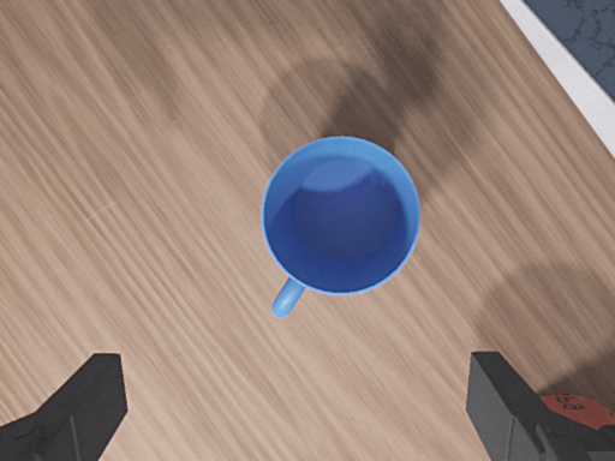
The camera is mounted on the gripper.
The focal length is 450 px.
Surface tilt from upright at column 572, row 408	0°
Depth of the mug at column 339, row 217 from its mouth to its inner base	6.1cm
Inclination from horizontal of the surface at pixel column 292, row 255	86°
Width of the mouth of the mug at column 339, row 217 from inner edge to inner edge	6.9cm
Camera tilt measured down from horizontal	81°
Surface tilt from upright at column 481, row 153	90°
